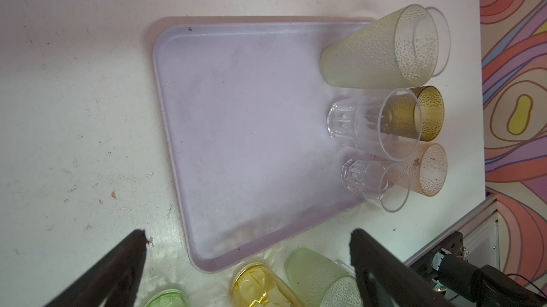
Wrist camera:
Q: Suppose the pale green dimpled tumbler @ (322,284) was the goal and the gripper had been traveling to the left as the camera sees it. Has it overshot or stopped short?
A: Overshot
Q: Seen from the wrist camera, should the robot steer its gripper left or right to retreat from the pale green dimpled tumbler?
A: Left
